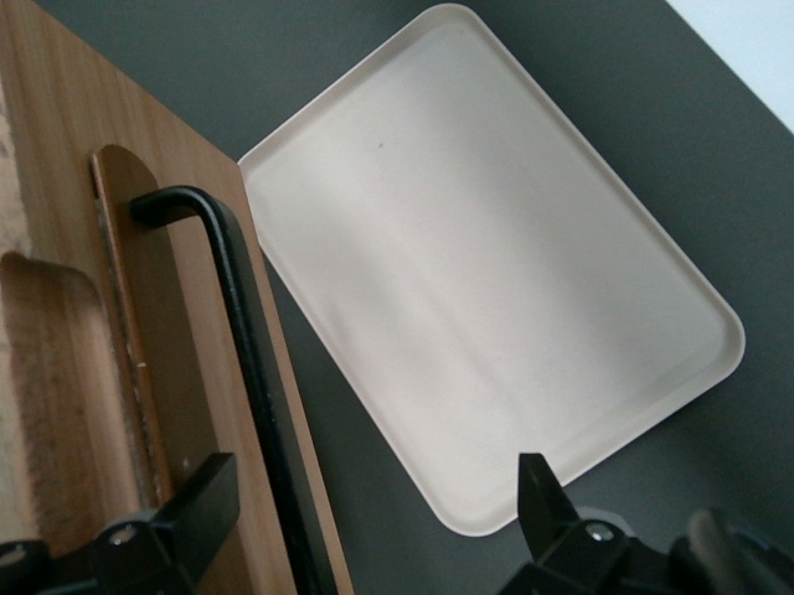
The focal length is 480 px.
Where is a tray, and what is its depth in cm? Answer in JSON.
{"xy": [494, 294], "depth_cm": 39.3}
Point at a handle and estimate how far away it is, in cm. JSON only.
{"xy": [175, 203], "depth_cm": 16.7}
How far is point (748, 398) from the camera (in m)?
0.350
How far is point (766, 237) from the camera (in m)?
0.359
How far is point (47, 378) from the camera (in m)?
0.124
